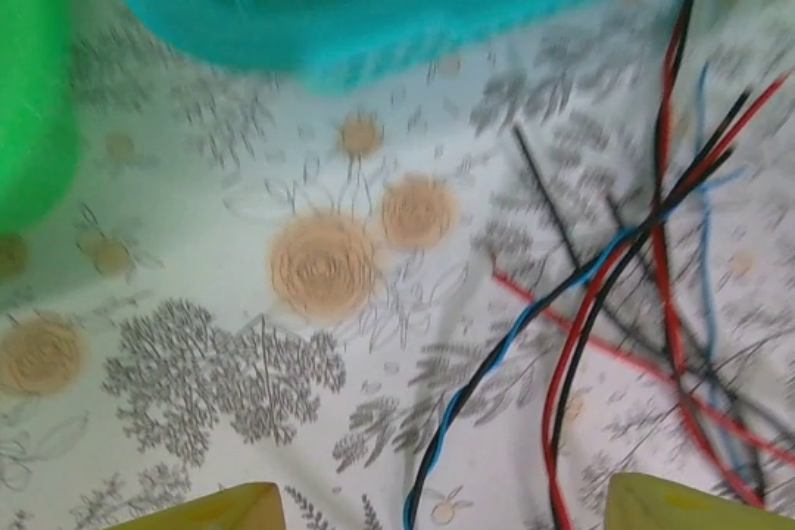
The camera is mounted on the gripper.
With 12 o'clock as straight ahead, which is closer to the direction of the green basket seen at [18, 134] for a viewer at the camera looking where it looks: 9 o'clock or 3 o'clock?
9 o'clock.
Laying a cloth over one half of the frame, left or right, which half leaves the part of the green basket seen at [18, 134] uncovered?
Right.
